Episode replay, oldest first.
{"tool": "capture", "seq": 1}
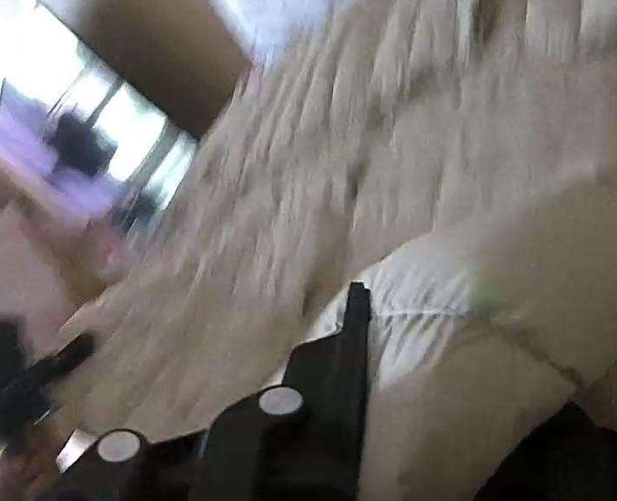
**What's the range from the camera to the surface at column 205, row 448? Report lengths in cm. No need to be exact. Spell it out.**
Eight centimetres

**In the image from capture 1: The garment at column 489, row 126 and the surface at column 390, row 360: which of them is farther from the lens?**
The garment at column 489, row 126

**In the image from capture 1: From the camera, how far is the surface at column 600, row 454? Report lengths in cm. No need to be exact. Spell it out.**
Six centimetres

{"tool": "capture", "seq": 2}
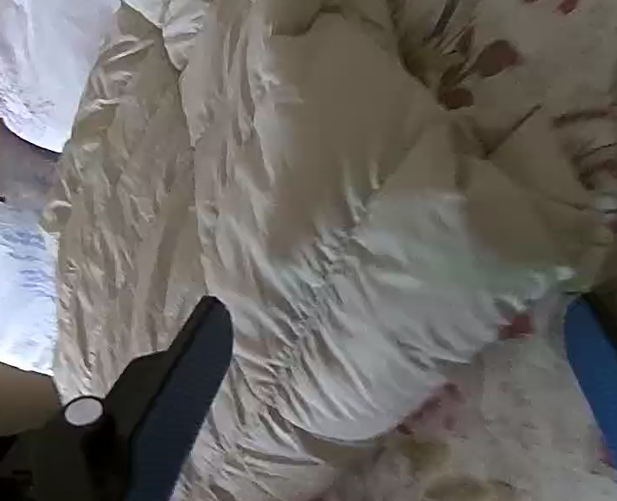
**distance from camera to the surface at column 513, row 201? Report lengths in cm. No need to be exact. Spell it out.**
Ten centimetres

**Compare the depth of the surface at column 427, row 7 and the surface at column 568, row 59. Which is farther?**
The surface at column 427, row 7

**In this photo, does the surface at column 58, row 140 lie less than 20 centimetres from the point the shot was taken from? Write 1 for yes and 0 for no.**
0

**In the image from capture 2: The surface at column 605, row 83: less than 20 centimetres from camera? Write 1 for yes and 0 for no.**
1

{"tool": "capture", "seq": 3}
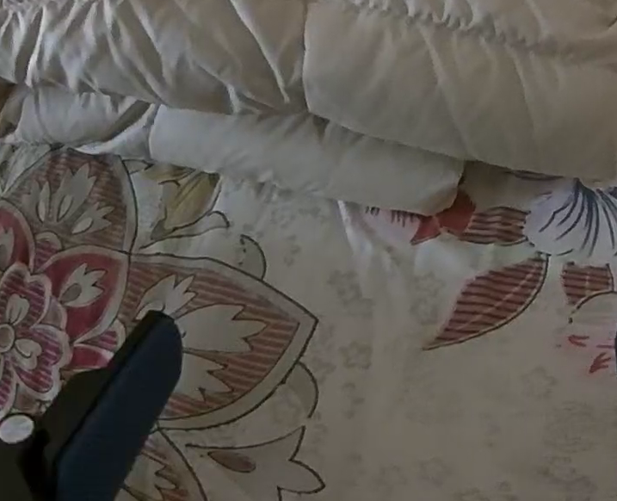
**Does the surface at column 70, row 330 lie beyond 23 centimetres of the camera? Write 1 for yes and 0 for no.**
0

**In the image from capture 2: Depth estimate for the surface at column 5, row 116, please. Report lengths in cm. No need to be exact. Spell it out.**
Thirty-nine centimetres

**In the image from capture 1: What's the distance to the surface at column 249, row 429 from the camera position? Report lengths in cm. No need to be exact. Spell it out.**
Eight centimetres

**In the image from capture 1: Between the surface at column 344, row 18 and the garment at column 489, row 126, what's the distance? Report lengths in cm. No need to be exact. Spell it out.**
Thirty-six centimetres

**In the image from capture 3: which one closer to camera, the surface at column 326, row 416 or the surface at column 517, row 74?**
The surface at column 517, row 74

